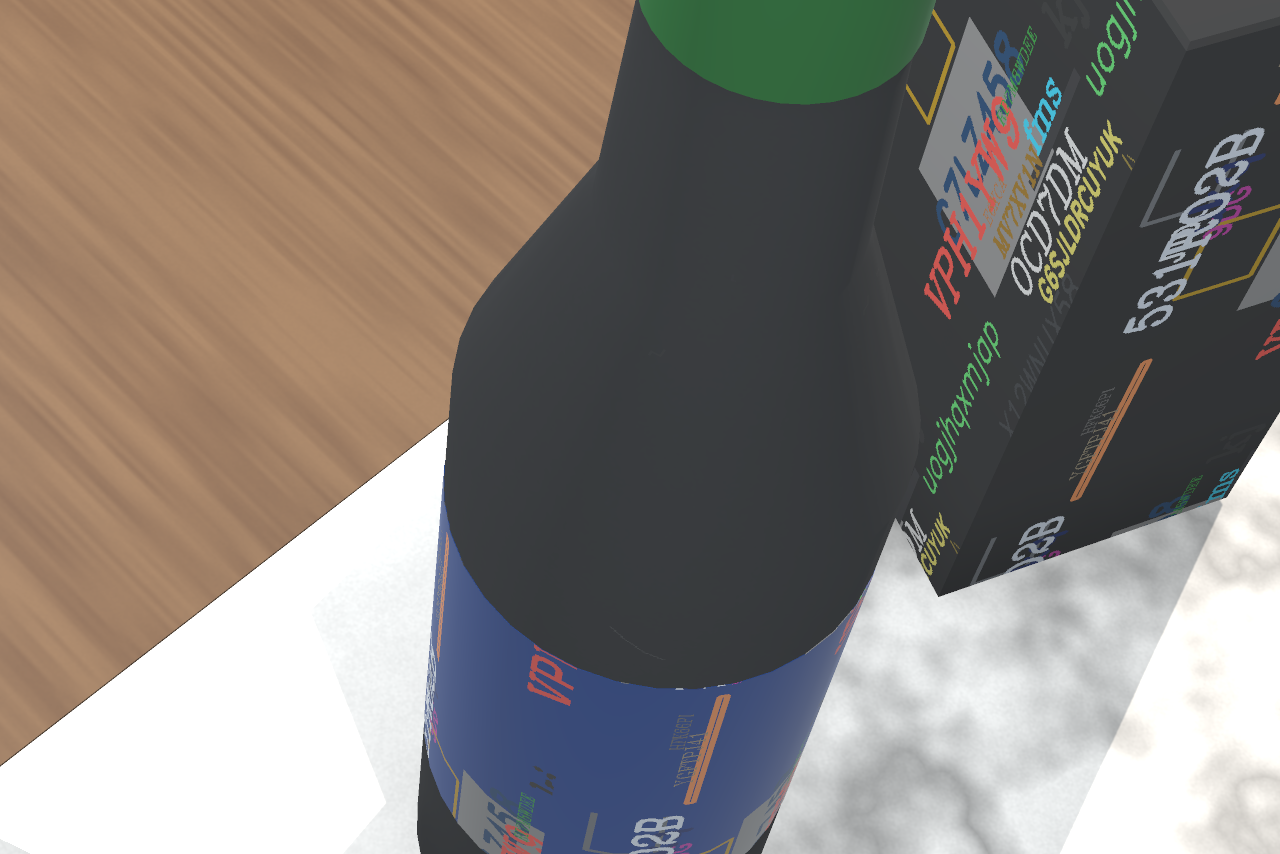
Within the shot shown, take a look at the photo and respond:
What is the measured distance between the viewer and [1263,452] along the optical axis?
0.481 m

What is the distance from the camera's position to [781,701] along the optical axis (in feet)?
1.068

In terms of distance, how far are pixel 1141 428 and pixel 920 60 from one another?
0.260ft

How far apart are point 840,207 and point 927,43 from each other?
14.7cm

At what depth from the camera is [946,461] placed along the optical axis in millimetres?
432

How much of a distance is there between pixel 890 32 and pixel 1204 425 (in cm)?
22.3

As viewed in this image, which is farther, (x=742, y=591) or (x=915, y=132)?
(x=915, y=132)

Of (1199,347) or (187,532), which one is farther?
(187,532)

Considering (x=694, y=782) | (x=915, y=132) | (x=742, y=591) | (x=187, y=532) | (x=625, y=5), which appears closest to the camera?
(x=742, y=591)

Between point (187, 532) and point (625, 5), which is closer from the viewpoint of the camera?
point (187, 532)

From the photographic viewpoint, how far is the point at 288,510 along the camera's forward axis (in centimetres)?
44.9

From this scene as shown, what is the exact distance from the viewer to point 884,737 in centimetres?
43.8

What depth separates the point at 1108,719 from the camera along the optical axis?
44.5 cm

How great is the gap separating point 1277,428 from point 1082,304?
126 mm

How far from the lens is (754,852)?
0.389m

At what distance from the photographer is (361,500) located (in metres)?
0.452

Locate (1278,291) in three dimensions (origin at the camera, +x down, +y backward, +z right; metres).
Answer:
(-0.022, -0.400, 0.106)

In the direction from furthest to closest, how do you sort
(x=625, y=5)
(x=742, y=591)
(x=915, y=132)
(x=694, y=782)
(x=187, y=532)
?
(x=625, y=5), (x=187, y=532), (x=915, y=132), (x=694, y=782), (x=742, y=591)

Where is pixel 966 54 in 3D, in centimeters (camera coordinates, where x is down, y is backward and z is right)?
(-5.9, -38.1, 5.1)

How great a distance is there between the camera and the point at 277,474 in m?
0.453

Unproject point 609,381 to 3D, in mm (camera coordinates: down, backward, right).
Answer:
(-5, -275, -3)

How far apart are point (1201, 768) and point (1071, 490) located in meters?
0.057

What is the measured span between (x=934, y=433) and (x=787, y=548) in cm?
15.0
